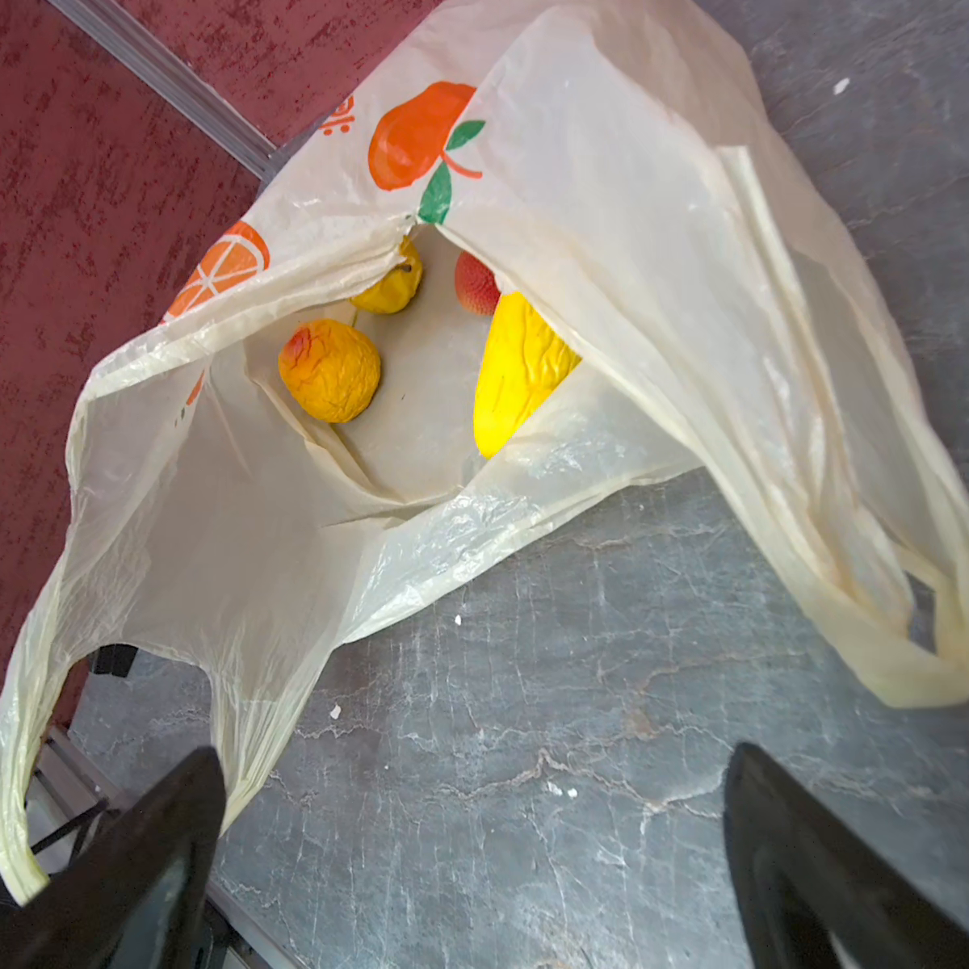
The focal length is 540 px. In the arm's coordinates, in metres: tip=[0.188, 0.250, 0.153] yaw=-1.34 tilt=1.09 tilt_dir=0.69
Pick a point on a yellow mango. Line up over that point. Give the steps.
Yellow mango: pixel (526, 365)
Spot straight below the gripper: (729, 775)
Error right in the picture ≈ -0.048 m
Error up in the picture ≈ 0.164 m
Picture right, in the arm's axes = (cos(yaw), sin(yaw)) = (cos(-1.34), sin(-1.34)) = (0.229, -0.973)
Picture up, in the arm's axes = (-sin(yaw), cos(yaw)) = (0.973, 0.229)
Move = error right × picture right + error up × picture up = -0.048 × (0.229, -0.973) + 0.164 × (0.973, 0.229) = (0.149, 0.084) m
New position = tip + move = (0.188, 0.250) + (0.149, 0.084) = (0.337, 0.334) m
Length of the move = √(0.149² + 0.084²) = 0.171 m
Lined up before moving (within 0.02 m)? 0.171 ≥ 0.02, so no
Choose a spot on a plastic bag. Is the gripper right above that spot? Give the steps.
Plastic bag: pixel (671, 193)
Spot straight below the gripper: (729, 775)
Error right in the picture ≈ 0.048 m, ignoring height (the point only appears left of the landing spot because of the viewpoint)
Error up in the picture ≈ 0.121 m
Picture right, in the arm's axes = (cos(yaw), sin(yaw)) = (cos(-1.34), sin(-1.34)) = (0.229, -0.973)
Picture up, in the arm's axes = (-sin(yaw), cos(yaw)) = (0.973, 0.229)
Move = error right × picture right + error up × picture up = 0.048 × (0.229, -0.973) + 0.121 × (0.973, 0.229) = (0.129, -0.019) m
New position = tip + move = (0.188, 0.250) + (0.129, -0.019) = (0.317, 0.231) m
Length of the move = √(0.129² + (-0.019)²) = 0.130 m
Lined up (within 0.02 m)? 0.130 ≥ 0.02, so no
